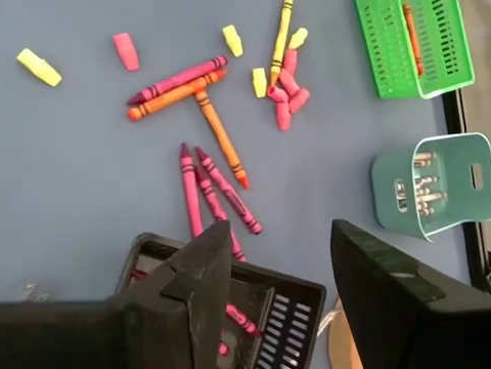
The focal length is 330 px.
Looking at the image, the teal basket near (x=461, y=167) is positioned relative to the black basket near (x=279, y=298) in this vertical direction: up.
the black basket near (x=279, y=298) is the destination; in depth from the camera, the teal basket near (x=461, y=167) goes closer
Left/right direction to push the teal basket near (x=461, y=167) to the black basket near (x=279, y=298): left.
